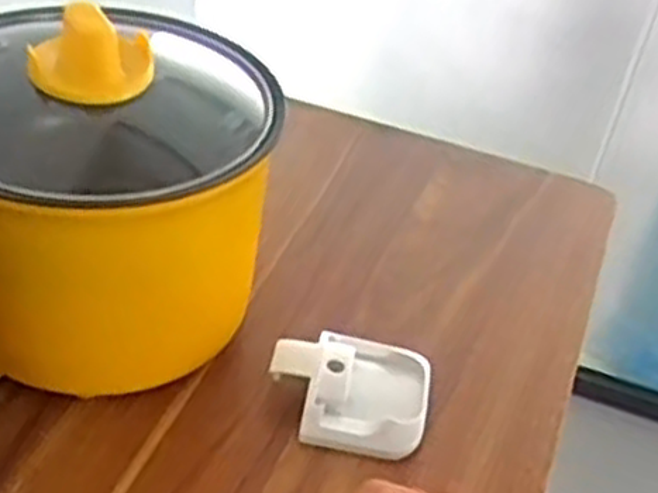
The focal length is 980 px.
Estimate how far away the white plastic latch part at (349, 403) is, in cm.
48.7
